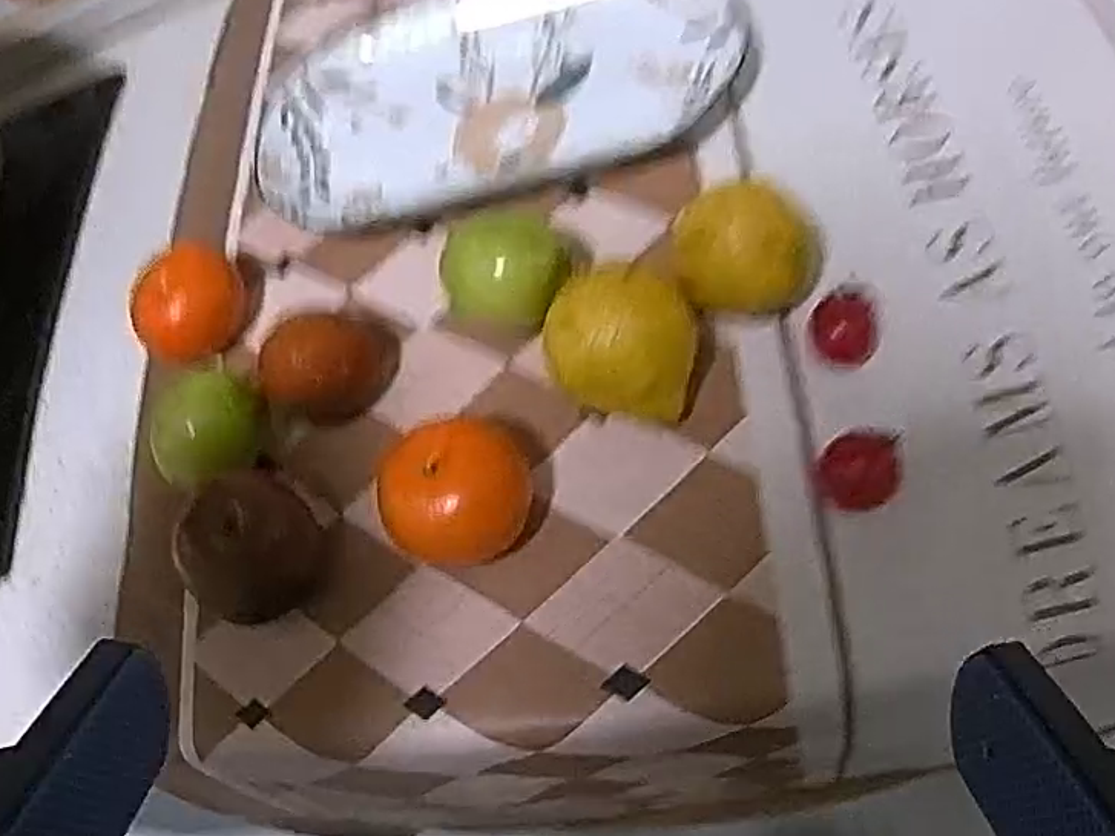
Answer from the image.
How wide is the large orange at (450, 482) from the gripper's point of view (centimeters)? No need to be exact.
Approximately 6 cm
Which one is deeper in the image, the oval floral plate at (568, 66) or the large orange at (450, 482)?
The oval floral plate
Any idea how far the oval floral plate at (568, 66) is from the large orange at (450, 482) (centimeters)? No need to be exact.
Approximately 26 cm
